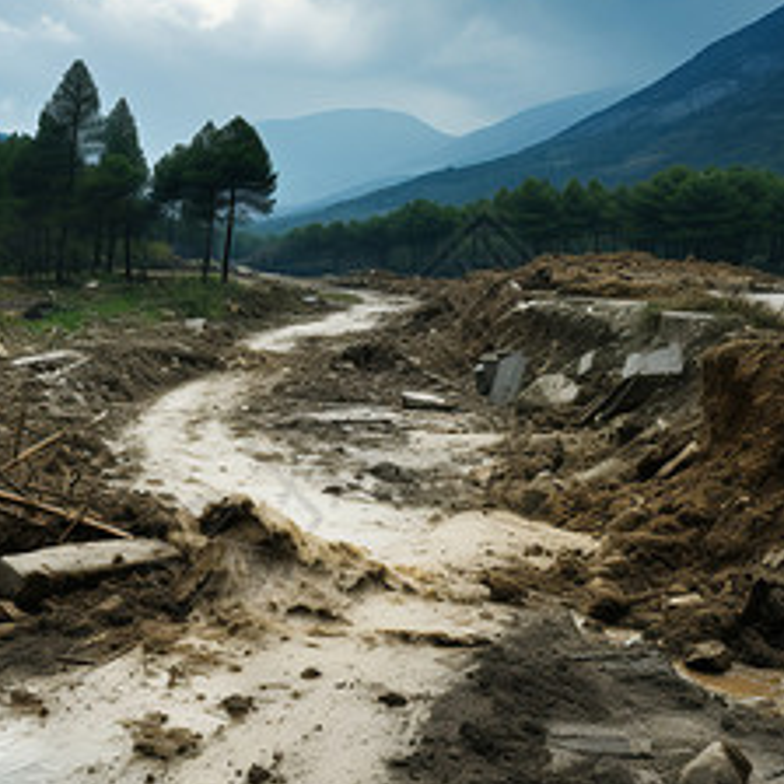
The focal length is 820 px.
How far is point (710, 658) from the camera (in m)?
4.934
